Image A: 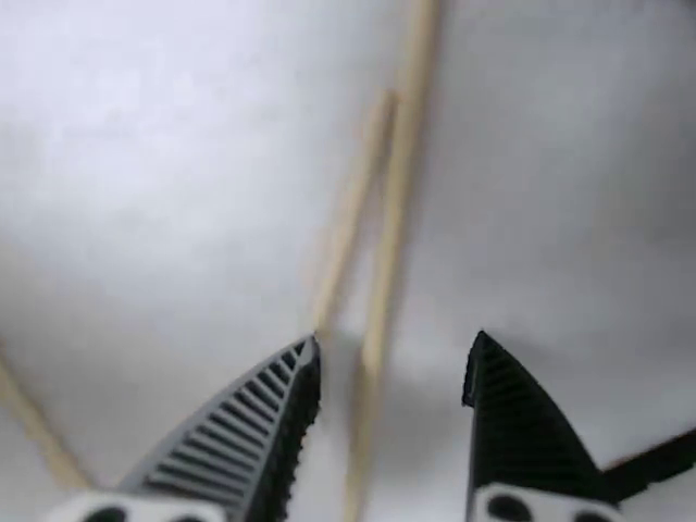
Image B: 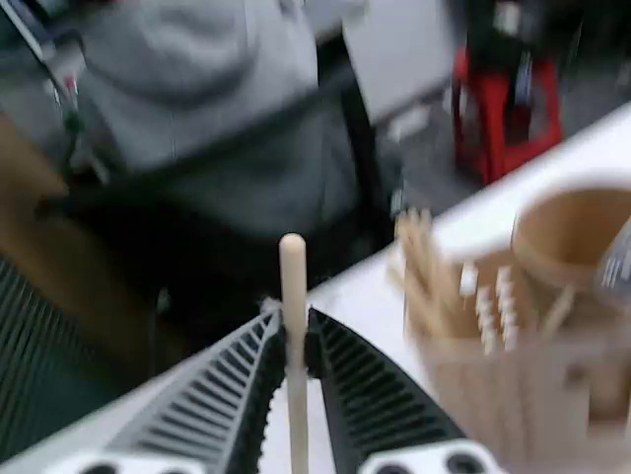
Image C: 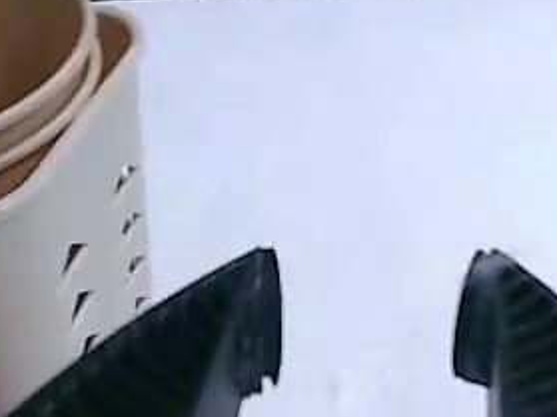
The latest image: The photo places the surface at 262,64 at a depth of 45.4 centimeters.
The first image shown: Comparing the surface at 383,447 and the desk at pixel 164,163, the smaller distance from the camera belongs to the desk at pixel 164,163.
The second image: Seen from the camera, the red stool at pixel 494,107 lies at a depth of 145.7 centimeters.
